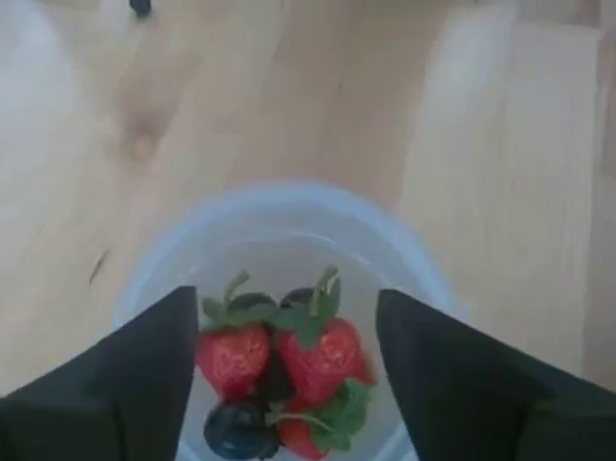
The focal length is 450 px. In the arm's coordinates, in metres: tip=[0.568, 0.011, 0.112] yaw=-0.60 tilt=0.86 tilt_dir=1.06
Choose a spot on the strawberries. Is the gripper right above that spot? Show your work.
Strawberries: at (321, 362)
Going straight down, the gripper lands at: (289, 381)
Gap right in the image: about 0.012 m
Gap up in the image: about 0.005 m
Image right, in the arm's axes = (cos(yaw), sin(yaw)) = (cos(-0.60), sin(-0.60)) = (0.825, -0.565)
Image up, in the arm's axes = (-sin(yaw), cos(yaw)) = (0.565, 0.825)
Move = gap right * image right + gap up * image up = 0.012 * (0.825, -0.565) + 0.005 * (0.565, 0.825) = (0.013, -0.003) m
New position = tip + move = (0.568, 0.011) + (0.013, -0.003) = (0.581, 0.008) m
Length of the move = sqrt(0.013^2 + (-0.003)^2) = 0.013 m
Lined up (within 0.02 m)? 0.013 < 0.02, so yes
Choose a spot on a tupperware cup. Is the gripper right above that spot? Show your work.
Tupperware cup: at (280, 235)
Going straight down, the gripper lands at: (289, 381)
Gap right in the image: about -0.001 m
Gap up in the image: about 0.045 m
Image right, in the arm's axes = (cos(yaw), sin(yaw)) = (cos(-0.60), sin(-0.60)) = (0.825, -0.565)
Image up, in the arm's axes = (-sin(yaw), cos(yaw)) = (0.565, 0.825)
Move = gap right * image right + gap up * image up = -0.001 * (0.825, -0.565) + 0.045 * (0.565, 0.825) = (0.025, 0.038) m
New position = tip + move = (0.568, 0.011) + (0.025, 0.038) = (0.593, 0.049) m
Length of the move = sqrt(0.025^2 + 0.038^2) = 0.045 m
Lined up (within 0.02 m)? 0.045 >= 0.02, so no
